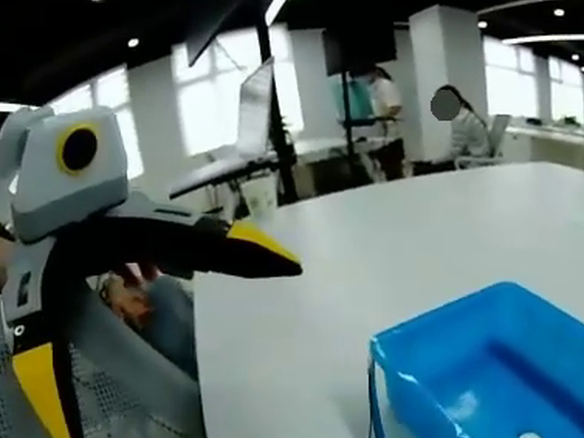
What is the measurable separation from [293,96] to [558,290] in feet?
13.697

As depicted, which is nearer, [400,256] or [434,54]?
[400,256]

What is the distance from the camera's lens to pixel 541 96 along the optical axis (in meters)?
4.196

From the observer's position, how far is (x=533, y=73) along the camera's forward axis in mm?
4102

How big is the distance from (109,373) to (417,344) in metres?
0.211

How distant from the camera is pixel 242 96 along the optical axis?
96.4 cm

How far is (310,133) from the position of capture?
4.187m

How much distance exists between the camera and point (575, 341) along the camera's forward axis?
13.1 cm

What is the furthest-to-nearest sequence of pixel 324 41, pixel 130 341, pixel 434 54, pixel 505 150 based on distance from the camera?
pixel 434 54 > pixel 505 150 > pixel 324 41 > pixel 130 341

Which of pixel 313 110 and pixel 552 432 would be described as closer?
pixel 552 432

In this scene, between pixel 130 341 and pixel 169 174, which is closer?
pixel 130 341

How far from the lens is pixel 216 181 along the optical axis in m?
0.730

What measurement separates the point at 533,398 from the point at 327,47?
212.2cm

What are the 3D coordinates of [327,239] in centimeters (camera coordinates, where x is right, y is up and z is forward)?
(5.4, -3.1, 49.2)

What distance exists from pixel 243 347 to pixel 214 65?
4181mm

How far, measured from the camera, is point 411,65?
13.409 feet

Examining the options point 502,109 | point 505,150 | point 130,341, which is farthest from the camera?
point 502,109

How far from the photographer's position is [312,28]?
3.929 metres

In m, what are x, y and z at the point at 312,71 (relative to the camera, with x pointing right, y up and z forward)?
(0.155, 1.972, 4.053)

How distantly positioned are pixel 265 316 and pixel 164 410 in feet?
0.484

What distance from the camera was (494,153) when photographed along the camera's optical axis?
1.914 m

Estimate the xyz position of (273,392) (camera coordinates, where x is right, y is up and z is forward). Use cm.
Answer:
(-1.9, -12.5, 21.8)

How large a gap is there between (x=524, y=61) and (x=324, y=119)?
3561mm
